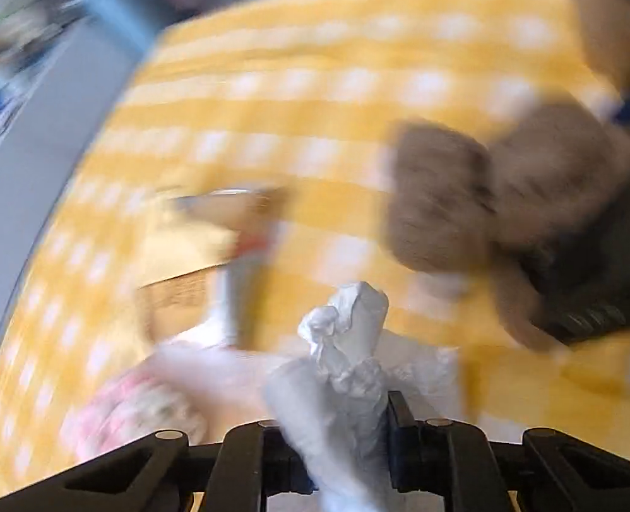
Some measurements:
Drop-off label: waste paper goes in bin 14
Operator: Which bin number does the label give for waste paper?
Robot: The label gives bin 14 for waste paper.
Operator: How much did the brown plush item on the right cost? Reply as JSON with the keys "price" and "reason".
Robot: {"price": null, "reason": "The photo doesn't show what it cost."}
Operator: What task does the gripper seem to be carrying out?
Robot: Picking up a crumpled white tissue or paper
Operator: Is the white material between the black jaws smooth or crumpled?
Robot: It is crumpled.
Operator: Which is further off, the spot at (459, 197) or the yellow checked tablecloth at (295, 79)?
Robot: The yellow checked tablecloth.
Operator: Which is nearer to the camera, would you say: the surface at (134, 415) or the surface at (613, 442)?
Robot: the surface at (613, 442)
